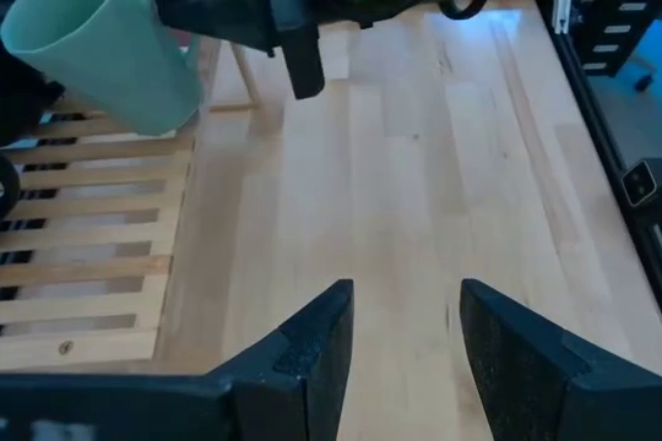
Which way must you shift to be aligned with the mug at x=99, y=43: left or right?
Left, that's it.

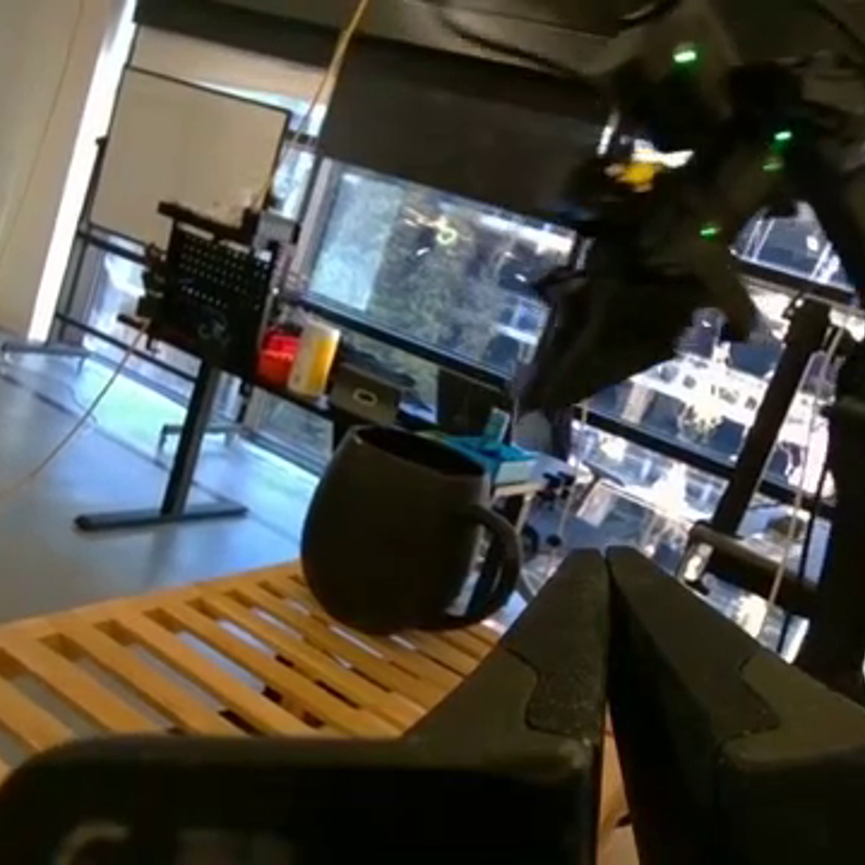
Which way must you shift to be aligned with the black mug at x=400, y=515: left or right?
Left, that's it.

